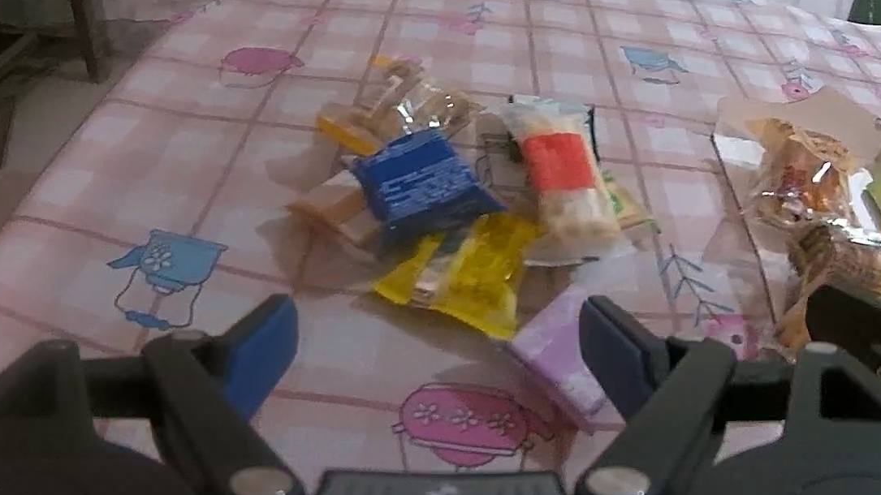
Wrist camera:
1. Would a ruler show the blue packet at pixel [419, 187] as wider than 100 millimeters? Reply YES or NO.
NO
2. Could you tell me how far apart the yellow snack packet at pixel [464, 275] and the blue packet at pixel [419, 187] really are? Measure in mm.
48
